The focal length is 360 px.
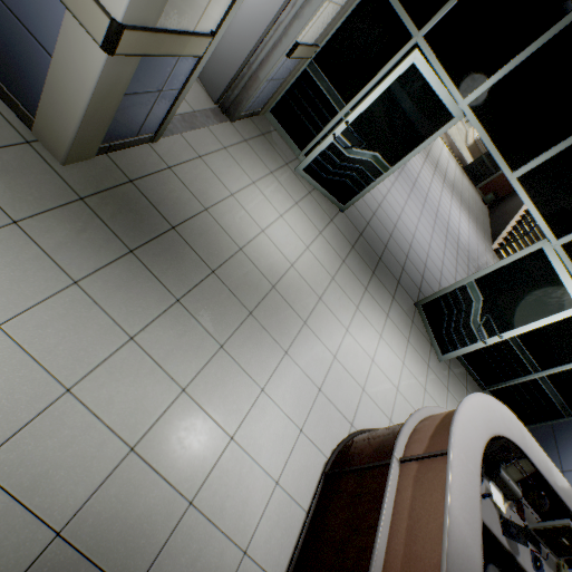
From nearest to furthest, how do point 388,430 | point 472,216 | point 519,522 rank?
1. point 388,430
2. point 519,522
3. point 472,216

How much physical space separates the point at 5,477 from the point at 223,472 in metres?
1.21

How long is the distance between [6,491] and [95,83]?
2.28m

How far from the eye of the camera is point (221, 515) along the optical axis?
2228mm

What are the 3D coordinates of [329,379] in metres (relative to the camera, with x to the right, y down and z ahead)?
(0.44, 0.96, 3.55)

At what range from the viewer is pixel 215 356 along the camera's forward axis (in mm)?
2786

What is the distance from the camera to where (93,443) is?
6.47 feet

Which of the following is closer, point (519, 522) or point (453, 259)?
point (519, 522)

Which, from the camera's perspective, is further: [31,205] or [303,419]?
[303,419]

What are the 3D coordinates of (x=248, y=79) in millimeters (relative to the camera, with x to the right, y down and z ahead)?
(-428, -2346, 4235)

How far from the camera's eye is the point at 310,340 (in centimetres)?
364

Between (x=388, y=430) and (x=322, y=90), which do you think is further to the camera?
(x=322, y=90)

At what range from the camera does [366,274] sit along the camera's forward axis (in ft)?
16.9

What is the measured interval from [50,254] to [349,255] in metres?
3.67

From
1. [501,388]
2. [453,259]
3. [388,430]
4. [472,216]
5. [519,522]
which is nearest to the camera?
[388,430]

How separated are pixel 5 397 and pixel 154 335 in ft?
2.95

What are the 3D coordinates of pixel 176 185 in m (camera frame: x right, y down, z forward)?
(-1.02, -0.93, 3.41)

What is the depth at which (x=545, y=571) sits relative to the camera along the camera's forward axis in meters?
3.08

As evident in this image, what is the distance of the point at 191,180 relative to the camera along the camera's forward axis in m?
3.59

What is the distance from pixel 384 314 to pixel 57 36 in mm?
4303

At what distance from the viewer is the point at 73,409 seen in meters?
1.99

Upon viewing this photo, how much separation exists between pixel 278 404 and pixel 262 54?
3687 mm

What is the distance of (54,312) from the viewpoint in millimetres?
2172
